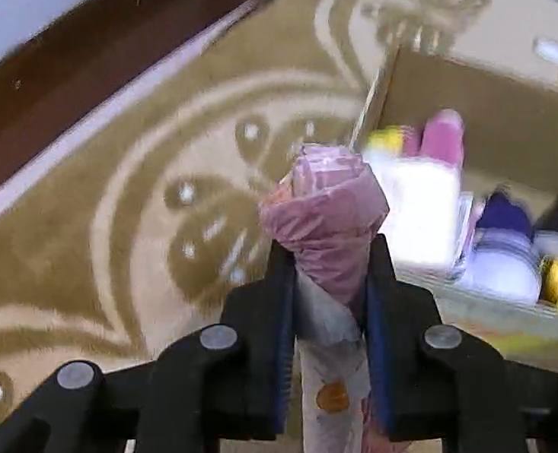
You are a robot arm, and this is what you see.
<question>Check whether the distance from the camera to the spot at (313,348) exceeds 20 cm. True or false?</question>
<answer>False</answer>
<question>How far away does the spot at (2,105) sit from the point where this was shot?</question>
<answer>The depth is 98.5 cm.</answer>
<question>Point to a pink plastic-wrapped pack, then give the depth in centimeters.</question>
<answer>(332,232), 10.4 cm</answer>
